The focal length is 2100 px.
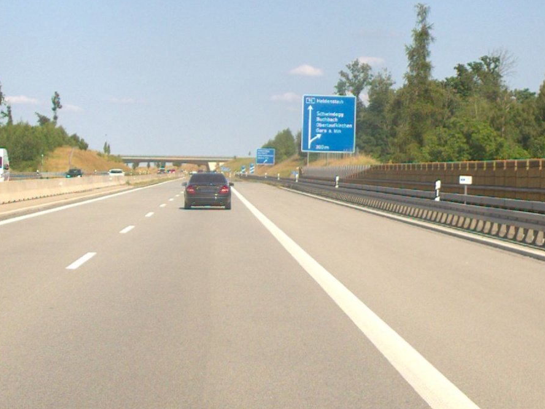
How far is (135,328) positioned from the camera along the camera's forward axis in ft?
64.5

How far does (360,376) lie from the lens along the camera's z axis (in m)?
15.6

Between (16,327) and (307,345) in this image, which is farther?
(16,327)

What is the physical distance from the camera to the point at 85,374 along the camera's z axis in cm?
1539

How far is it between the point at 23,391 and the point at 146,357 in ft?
9.07

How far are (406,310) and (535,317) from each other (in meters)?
1.58

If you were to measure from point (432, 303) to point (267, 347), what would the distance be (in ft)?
20.6

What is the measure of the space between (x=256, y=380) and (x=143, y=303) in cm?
829

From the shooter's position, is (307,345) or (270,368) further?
(307,345)

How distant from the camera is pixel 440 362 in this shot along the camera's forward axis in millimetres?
16564

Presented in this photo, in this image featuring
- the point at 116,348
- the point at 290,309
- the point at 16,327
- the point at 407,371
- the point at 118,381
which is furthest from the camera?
the point at 290,309

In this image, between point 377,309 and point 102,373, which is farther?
point 377,309

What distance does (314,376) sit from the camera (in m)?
15.4

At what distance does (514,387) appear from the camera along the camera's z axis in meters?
14.7

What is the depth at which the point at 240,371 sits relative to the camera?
15.7m

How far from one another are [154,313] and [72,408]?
8.54 metres

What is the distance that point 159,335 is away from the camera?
18.9 m

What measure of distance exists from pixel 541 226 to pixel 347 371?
29.0m

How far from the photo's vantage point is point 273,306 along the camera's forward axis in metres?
22.9

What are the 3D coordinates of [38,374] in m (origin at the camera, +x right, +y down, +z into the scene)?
(-1.71, 1.23, 15.32)

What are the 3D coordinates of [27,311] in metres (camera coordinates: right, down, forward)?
(-2.53, 1.10, 21.65)

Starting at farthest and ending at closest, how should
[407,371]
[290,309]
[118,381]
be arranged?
[290,309], [407,371], [118,381]

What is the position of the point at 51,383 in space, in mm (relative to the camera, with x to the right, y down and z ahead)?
(-1549, 1244, 14703)
